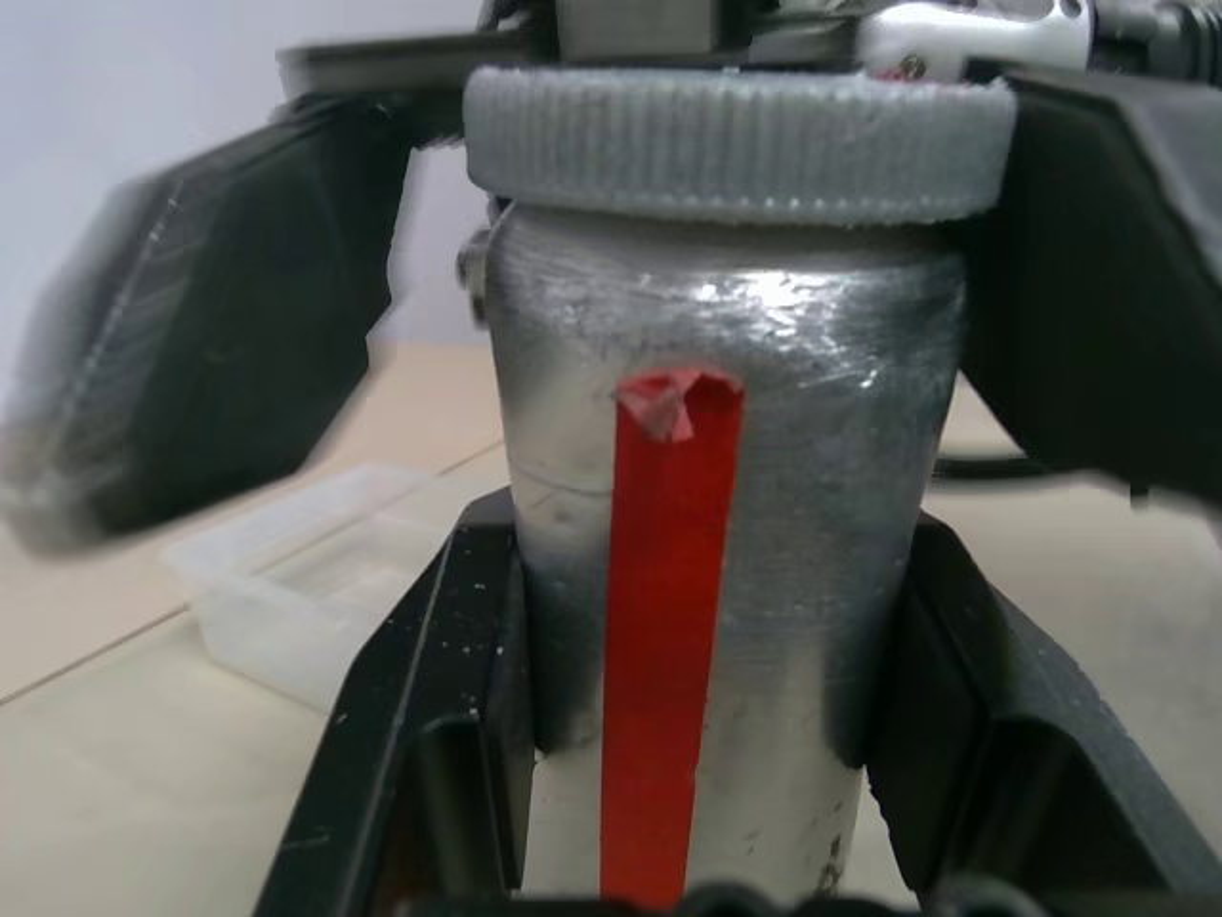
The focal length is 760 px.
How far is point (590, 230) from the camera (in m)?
0.060
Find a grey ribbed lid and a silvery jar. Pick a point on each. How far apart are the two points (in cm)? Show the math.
Grey ribbed lid: at (743, 146), depth ≈ 5.3 cm
Silvery jar: at (728, 575), depth ≈ 6.2 cm
Offset across the image ≈ 3.2 cm
Depth offset = 6.2 − 5.3 = 0.9 cm
Distance = √(offset across the image² + depth offset²) = √(3.2² + 0.9²) = 3.3 cm
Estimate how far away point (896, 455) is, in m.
0.063
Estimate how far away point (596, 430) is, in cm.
6.2
